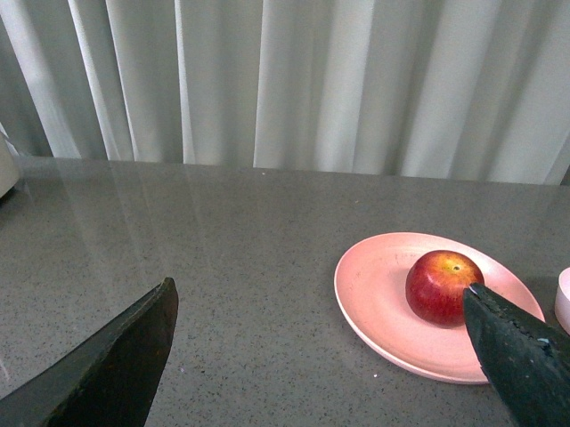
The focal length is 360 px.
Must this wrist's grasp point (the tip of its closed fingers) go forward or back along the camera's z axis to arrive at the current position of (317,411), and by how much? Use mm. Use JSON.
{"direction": "forward", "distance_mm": 208}

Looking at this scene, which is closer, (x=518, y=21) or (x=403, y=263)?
(x=403, y=263)

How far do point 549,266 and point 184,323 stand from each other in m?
0.483

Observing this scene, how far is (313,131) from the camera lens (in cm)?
70.7

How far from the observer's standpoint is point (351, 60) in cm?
60.6

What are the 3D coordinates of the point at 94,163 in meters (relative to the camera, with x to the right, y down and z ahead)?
(-0.421, -0.123, 0.783)

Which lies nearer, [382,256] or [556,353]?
[556,353]

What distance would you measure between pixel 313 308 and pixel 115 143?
1.872 feet

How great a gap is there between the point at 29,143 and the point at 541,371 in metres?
0.985

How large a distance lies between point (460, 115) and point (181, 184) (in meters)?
0.534

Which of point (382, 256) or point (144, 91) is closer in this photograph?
point (382, 256)

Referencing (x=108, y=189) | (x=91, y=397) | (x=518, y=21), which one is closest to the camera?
(x=91, y=397)

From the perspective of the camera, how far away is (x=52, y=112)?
725 millimetres

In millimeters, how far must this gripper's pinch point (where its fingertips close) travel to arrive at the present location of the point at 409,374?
293

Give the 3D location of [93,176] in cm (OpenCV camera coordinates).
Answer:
(-39.0, -8.6, 72.4)

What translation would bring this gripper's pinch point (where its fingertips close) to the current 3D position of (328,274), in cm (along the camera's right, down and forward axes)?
(4.8, 5.1, 36.1)

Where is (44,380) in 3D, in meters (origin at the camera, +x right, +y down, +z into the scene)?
(-0.044, 0.029, 0.064)

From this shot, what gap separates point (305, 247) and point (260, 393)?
22.9 centimetres

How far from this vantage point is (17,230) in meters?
0.550

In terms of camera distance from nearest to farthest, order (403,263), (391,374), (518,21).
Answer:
(391,374)
(403,263)
(518,21)

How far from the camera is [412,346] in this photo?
36.4 centimetres

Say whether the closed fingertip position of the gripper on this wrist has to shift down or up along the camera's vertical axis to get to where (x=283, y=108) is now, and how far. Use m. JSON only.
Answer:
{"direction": "up", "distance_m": 0.227}

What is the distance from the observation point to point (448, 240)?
0.491m

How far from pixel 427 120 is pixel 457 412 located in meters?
0.503

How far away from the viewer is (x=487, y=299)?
0.089m

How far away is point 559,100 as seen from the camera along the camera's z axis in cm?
60.4

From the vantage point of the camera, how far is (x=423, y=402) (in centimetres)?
31.7
